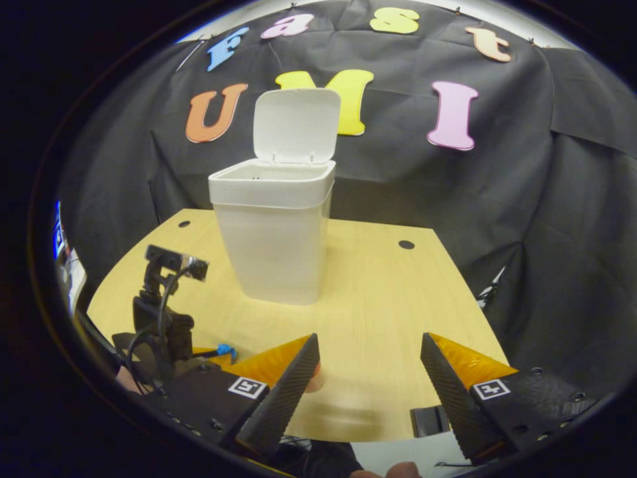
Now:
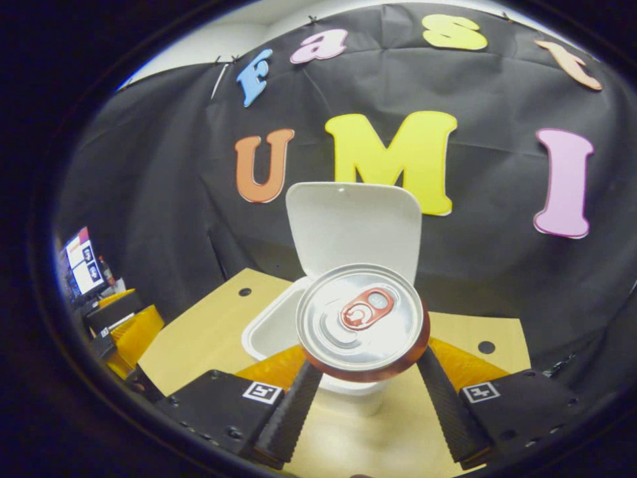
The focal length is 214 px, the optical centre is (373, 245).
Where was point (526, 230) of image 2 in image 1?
[422, 144]
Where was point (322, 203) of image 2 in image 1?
[284, 100]
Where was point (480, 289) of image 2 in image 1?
[390, 194]
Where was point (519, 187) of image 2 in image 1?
[416, 116]
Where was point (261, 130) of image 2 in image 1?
[218, 86]
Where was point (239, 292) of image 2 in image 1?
[179, 225]
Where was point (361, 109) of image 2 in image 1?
[306, 68]
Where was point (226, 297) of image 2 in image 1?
[167, 231]
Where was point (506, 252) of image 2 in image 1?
[407, 162]
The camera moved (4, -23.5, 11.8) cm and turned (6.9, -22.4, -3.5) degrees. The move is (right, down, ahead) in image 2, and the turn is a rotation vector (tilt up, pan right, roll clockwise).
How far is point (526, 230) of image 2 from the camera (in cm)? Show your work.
Same point in image 1: (422, 144)
Lens distortion: too large to triangulate
Depth ≈ 40.5 cm
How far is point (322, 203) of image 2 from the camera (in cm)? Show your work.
Same point in image 1: (284, 100)
Lens distortion: too large to triangulate
Depth ≈ 26.2 cm
